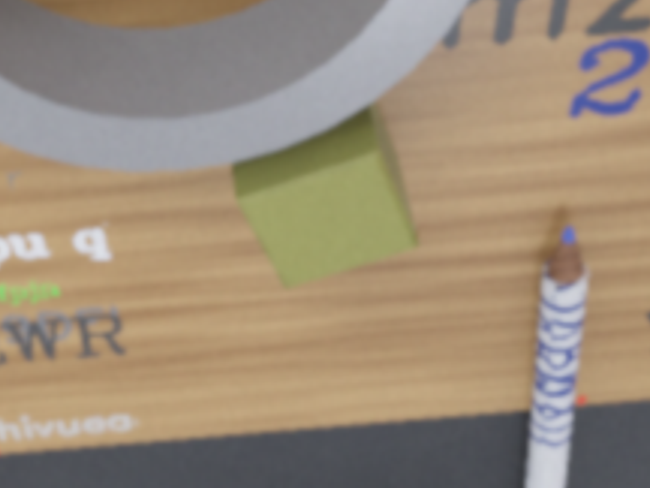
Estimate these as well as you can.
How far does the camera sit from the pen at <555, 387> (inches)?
12.2 inches.
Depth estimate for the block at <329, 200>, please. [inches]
9.1 inches.
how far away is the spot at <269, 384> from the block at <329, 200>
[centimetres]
8.9 centimetres.
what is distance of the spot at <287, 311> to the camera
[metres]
0.292 metres.
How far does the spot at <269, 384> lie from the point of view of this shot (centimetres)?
31.0 centimetres.
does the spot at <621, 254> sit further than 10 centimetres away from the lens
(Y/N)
Y.
